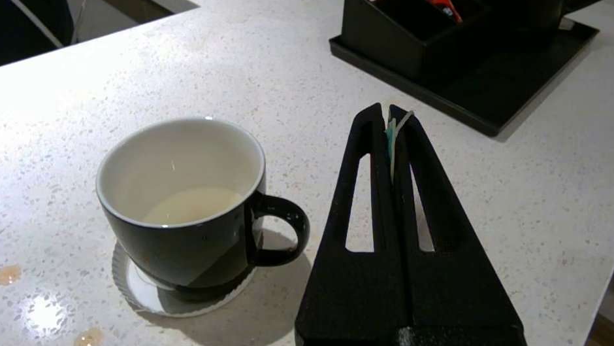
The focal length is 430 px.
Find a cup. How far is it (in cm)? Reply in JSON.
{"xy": [181, 184], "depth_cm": 27.1}
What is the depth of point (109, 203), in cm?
22.5
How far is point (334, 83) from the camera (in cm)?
48.8
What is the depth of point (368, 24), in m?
0.478
